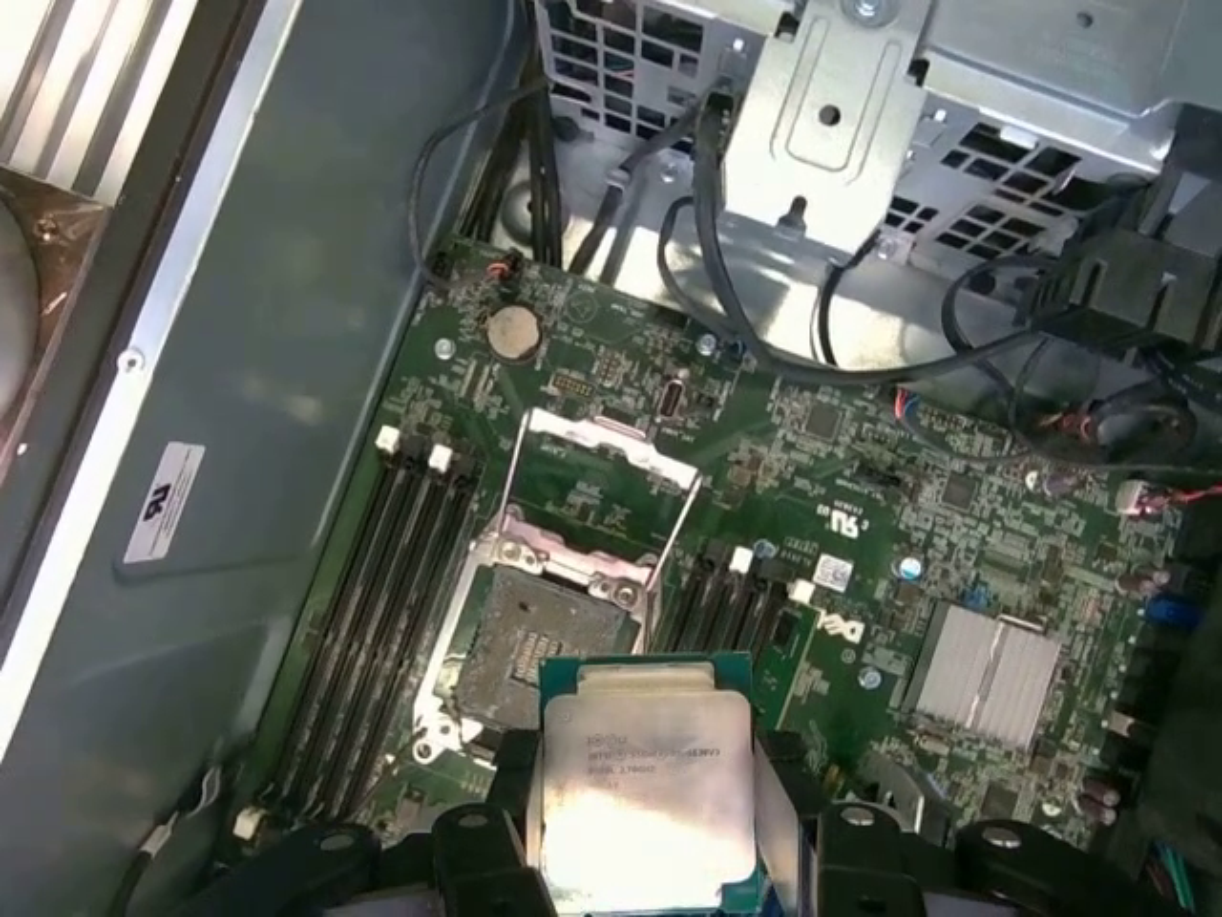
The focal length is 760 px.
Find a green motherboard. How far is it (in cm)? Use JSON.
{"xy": [863, 549], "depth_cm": 28.7}
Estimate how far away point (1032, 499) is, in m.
0.29
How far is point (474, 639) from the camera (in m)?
0.28
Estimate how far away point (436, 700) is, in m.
0.28
